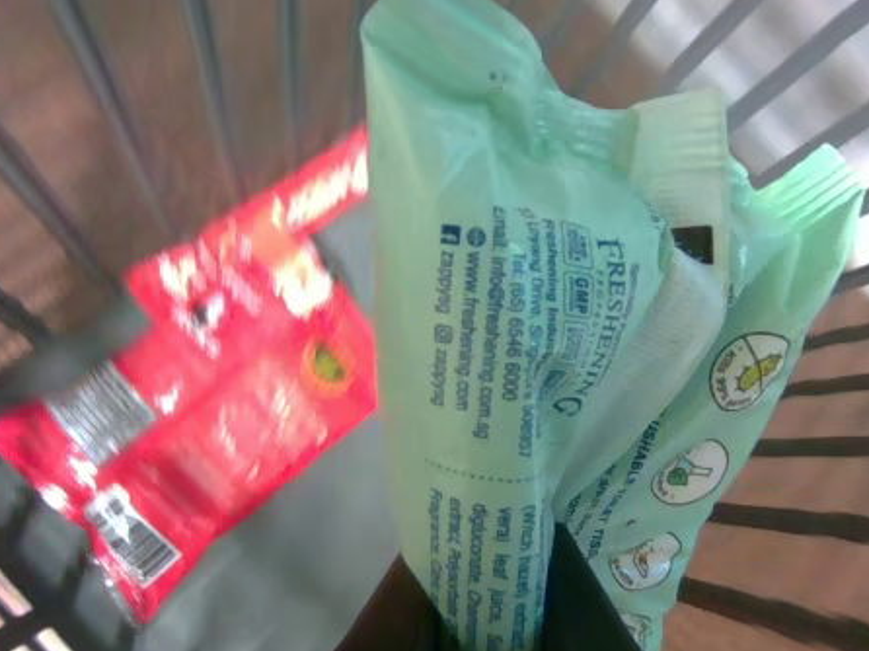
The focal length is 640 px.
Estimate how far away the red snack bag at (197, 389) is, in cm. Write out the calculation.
Physical size ≈ 15.9 cm
Edge pixels: (64, 514), (324, 273)
Size in the image = √((324 - 64)² + (514 - 273)²) = 355 px
Distance = focal length × physical size / size in the image = 640 × 15.9 / 355 = 28.7 cm
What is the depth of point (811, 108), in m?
0.28
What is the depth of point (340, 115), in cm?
32.0
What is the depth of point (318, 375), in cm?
31.5
